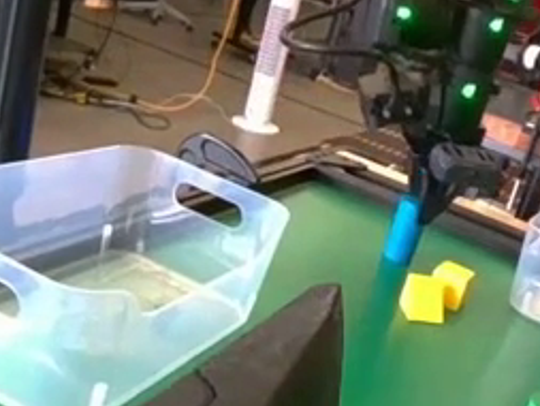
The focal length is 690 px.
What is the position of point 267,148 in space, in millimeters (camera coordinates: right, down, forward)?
(5, -317, 4122)

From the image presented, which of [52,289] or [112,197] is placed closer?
[52,289]

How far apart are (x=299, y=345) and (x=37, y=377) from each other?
29.5 cm

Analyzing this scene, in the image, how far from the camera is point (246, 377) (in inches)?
2.95

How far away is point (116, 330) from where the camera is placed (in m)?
0.347

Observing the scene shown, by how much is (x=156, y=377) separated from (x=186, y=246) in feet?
0.439

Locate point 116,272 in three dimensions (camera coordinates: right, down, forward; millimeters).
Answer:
(-103, 48, 513)

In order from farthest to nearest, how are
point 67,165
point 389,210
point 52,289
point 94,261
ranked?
point 389,210 → point 94,261 → point 67,165 → point 52,289

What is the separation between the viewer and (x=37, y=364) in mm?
348

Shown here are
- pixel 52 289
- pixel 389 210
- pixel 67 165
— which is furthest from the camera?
pixel 389 210

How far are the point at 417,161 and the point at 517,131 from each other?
48.64 inches

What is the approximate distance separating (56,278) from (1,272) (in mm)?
148

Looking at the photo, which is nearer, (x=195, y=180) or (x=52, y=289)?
(x=52, y=289)

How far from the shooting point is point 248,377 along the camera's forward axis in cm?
7.5

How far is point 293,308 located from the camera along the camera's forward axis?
0.096 metres

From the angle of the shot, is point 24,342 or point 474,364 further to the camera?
point 474,364

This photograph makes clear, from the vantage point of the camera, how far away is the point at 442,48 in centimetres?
54.8

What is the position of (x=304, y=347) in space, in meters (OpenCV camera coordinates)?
(0.004, 0.017, 0.084)

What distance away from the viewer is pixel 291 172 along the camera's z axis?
31.26 inches

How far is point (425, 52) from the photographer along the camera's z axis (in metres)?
0.548

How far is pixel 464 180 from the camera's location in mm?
531

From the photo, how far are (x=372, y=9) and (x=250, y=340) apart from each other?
1.556ft

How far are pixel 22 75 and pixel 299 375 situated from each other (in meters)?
2.071
